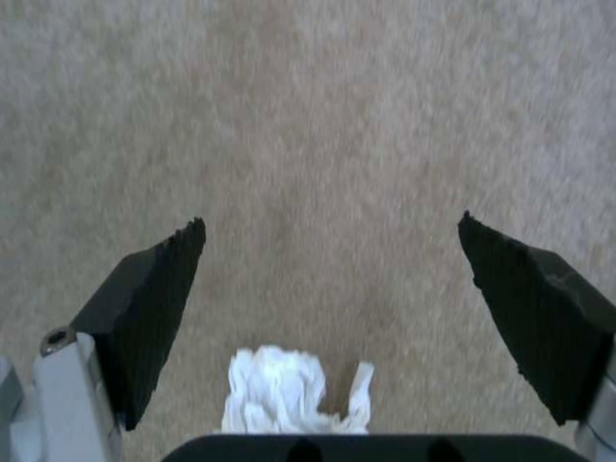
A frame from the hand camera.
Operator: Camera distance of the spot at [487, 188]?
[A] 245mm
[B] 129mm
Robot: A
Operator: Is the spot at [570, 299] or the spot at [283, 68] the nearer one?
[A] the spot at [570, 299]
[B] the spot at [283, 68]
Robot: A
Operator: What's the camera depth reading for the spot at [321, 351]?
[A] 892mm
[B] 433mm
[C] 210mm
Robot: C
Operator: How far from the camera would you say the spot at [282, 177] is?
[A] 49mm
[B] 237mm
[C] 108mm
Robot: B
Operator: The spot at [582, 122] — depth?
[A] 262mm
[B] 141mm
Robot: A
Operator: Guess how far the spot at [127, 328] is from the lens.
[A] 266mm
[B] 139mm
[C] 73mm
Robot: C
Operator: Give me the direct distance from the spot at [127, 328] to the spot at [582, 122].
[A] 343mm
[B] 164mm
[C] 237mm
[D] 114mm
Robot: A
Operator: Not the pixel distance, the real one: how far is the spot at [282, 177] from the spot at [283, 68]?
[A] 321mm
[B] 152mm
[C] 72mm
Robot: C
